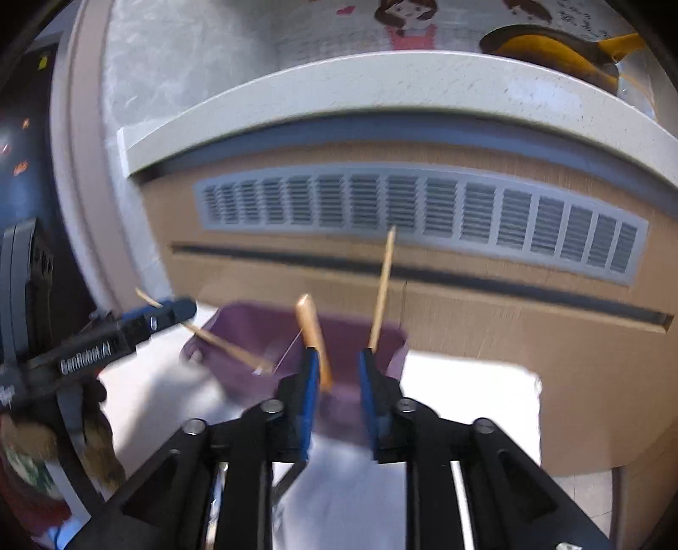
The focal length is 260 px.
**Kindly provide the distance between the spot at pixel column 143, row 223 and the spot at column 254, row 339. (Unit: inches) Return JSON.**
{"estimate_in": 15.3}

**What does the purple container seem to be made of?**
Plastic

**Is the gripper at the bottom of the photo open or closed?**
The gripper is open, with a gap between its two fingers.

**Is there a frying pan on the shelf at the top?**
Yes, at the upper right

